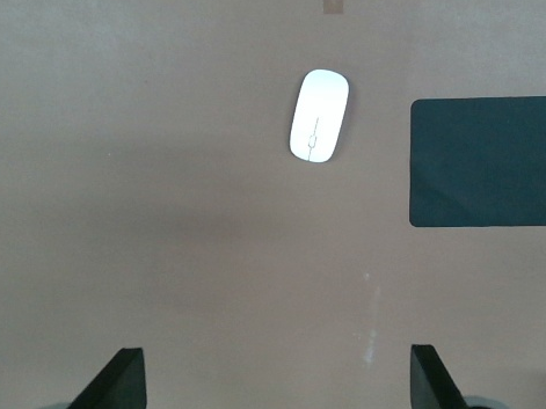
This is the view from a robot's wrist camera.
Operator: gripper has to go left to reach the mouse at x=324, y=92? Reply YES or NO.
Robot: NO
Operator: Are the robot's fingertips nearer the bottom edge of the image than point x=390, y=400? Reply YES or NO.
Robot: NO
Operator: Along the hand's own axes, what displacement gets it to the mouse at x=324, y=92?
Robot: right by 2.8 cm, up by 14.0 cm, forward by 39.4 cm
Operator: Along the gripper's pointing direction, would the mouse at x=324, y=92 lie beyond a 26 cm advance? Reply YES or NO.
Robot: YES
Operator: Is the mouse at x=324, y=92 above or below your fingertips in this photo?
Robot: above
